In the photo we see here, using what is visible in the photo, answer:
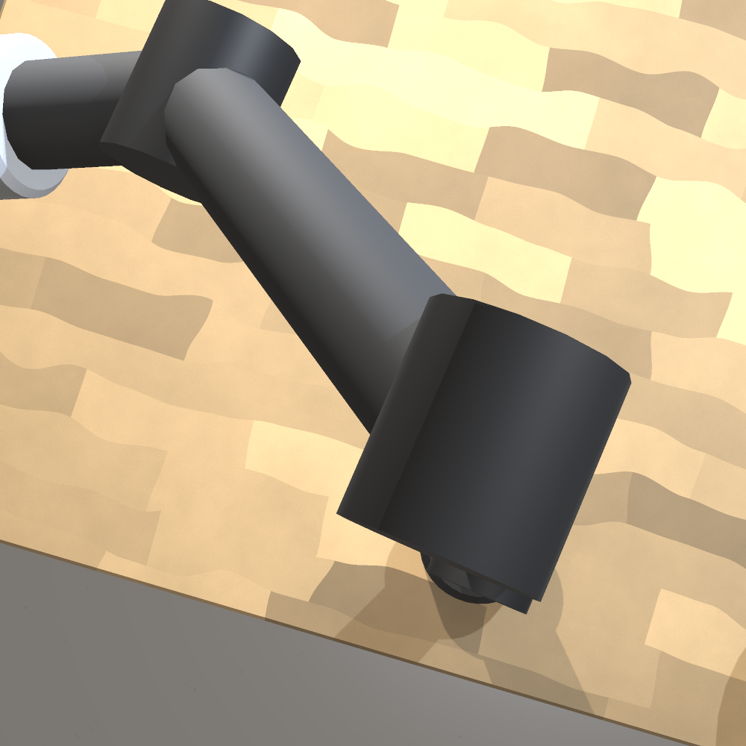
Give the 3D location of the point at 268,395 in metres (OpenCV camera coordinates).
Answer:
(-0.063, 0.013, 0.964)

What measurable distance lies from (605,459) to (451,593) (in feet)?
0.416

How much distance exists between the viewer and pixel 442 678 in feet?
5.937

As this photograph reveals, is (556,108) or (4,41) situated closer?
(4,41)

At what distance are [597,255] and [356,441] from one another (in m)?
0.184

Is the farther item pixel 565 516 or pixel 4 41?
pixel 4 41

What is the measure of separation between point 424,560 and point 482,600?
0.130 feet

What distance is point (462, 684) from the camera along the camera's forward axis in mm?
1809

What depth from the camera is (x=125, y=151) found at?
1.808 ft

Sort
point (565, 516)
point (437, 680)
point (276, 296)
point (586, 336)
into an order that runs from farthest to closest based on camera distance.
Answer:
point (437, 680) → point (586, 336) → point (276, 296) → point (565, 516)

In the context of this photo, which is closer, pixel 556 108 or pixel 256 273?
pixel 256 273

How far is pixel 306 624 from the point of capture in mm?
948

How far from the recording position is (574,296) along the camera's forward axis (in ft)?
3.185

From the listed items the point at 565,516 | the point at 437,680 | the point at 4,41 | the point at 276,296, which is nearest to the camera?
the point at 565,516

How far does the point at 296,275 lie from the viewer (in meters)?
0.440

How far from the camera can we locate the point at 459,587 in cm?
91.5

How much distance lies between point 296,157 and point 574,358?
0.487ft

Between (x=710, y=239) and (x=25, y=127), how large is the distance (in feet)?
1.696

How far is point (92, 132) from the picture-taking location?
0.566 meters

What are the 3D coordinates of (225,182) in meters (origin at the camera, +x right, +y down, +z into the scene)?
(-0.045, -0.058, 0.490)

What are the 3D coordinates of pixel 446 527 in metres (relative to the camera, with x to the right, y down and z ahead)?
(0.016, 0.034, 0.358)

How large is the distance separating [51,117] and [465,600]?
0.444m

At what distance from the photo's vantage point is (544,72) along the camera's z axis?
98.8 centimetres
